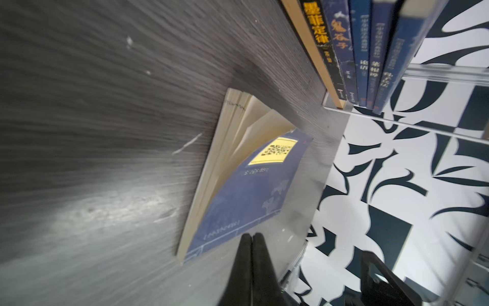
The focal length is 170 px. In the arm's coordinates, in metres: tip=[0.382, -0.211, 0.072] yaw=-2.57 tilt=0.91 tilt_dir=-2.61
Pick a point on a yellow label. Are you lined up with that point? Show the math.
Yellow label: at (275, 151)
Spot straight below the gripper: (187, 196)
Offset right in the picture ~ 0.086 m
Offset up in the picture ~ 0.005 m
Picture right, in the arm's axes = (cos(yaw), sin(yaw)) = (cos(-2.57), sin(-2.57)) = (-0.841, -0.541)
Picture up, in the arm's axes = (-sin(yaw), cos(yaw)) = (0.541, -0.841)
Move = offset right * picture right + offset up * picture up = 0.086 * (-0.841, -0.541) + 0.005 * (0.541, -0.841) = (-0.070, -0.051) m
Target = tip + move = (0.382, -0.211) + (-0.070, -0.051) = (0.312, -0.262) m
Length of the move = sqrt((-0.070)**2 + (-0.051)**2) = 0.087 m
Lined up (within 0.02 m)? 0.087 >= 0.02, so no
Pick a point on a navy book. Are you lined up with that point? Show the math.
Navy book: at (362, 46)
Spot straight below the gripper: (187, 196)
Offset right in the picture ~ 0.085 m
Offset up in the picture ~ 0.090 m
Picture right, in the arm's axes = (cos(yaw), sin(yaw)) = (cos(-2.57), sin(-2.57)) = (-0.841, -0.541)
Picture up, in the arm's axes = (-sin(yaw), cos(yaw)) = (0.541, -0.841)
Move = offset right * picture right + offset up * picture up = 0.085 * (-0.841, -0.541) + 0.090 * (0.541, -0.841) = (-0.023, -0.122) m
Target = tip + move = (0.382, -0.211) + (-0.023, -0.122) = (0.359, -0.333) m
Length of the move = sqrt((-0.023)**2 + (-0.122)**2) = 0.124 m
Lined up (within 0.02 m)? 0.124 >= 0.02, so no
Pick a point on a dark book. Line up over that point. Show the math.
Dark book: at (420, 12)
Spot straight below the gripper: (187, 196)
Offset right in the picture ~ 0.051 m
Offset up in the picture ~ 0.100 m
Picture right, in the arm's axes = (cos(yaw), sin(yaw)) = (cos(-2.57), sin(-2.57)) = (-0.841, -0.541)
Picture up, in the arm's axes = (-sin(yaw), cos(yaw)) = (0.541, -0.841)
Move = offset right * picture right + offset up * picture up = 0.051 * (-0.841, -0.541) + 0.100 * (0.541, -0.841) = (0.011, -0.112) m
Target = tip + move = (0.382, -0.211) + (0.011, -0.112) = (0.393, -0.323) m
Length of the move = sqrt(0.011**2 + (-0.112)**2) = 0.113 m
Lined up before the move (within 0.02 m)? 0.113 >= 0.02, so no
